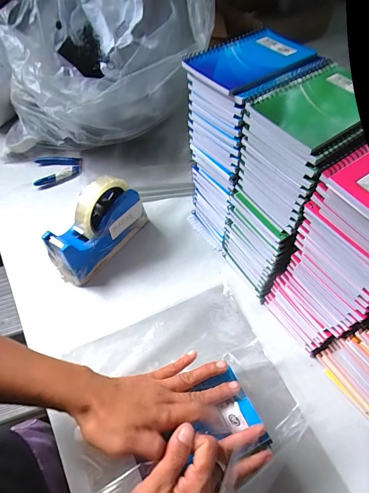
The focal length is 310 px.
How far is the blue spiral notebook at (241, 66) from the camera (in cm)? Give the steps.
Edge pixels: (182, 66), (316, 53)
Real size ≈ 14.9 cm
Size in pixels = √((316 - 182)² + (66 - 53)²) = 135 px
Distance = focal length × real size / size in pixels = 310 × 14.9 / 135 = 34.2 cm
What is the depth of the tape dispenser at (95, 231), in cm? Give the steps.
Edge pixels: (54, 266), (133, 189)
Real size ≈ 16.5 cm
Size in pixels = √((133 - 54)² + (266 - 189)²) = 110 px
Distance = focal length × real size / size in pixels = 310 × 16.5 / 110 = 46.5 cm
